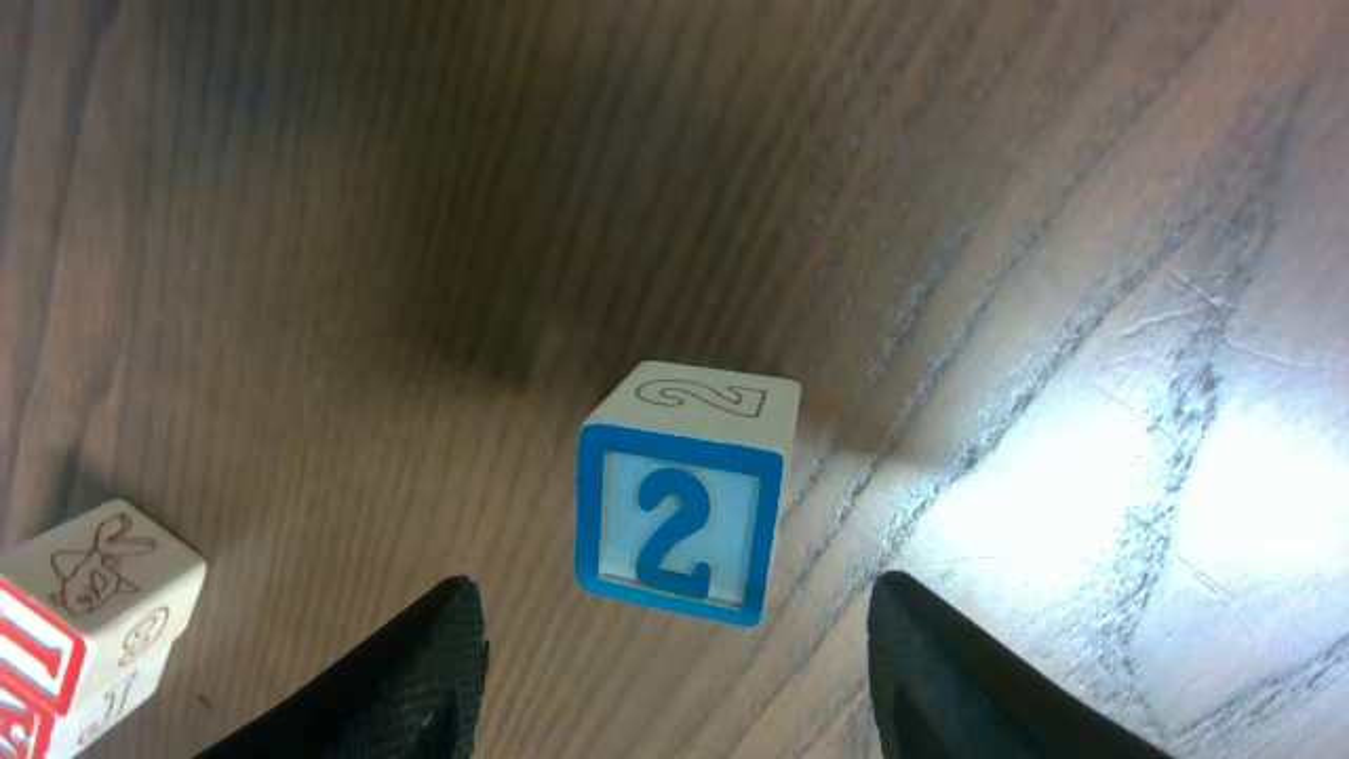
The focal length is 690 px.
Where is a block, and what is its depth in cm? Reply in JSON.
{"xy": [686, 435], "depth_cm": 9.1}
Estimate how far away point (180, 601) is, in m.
0.170
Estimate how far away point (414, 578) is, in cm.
15.5
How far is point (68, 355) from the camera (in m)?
0.162
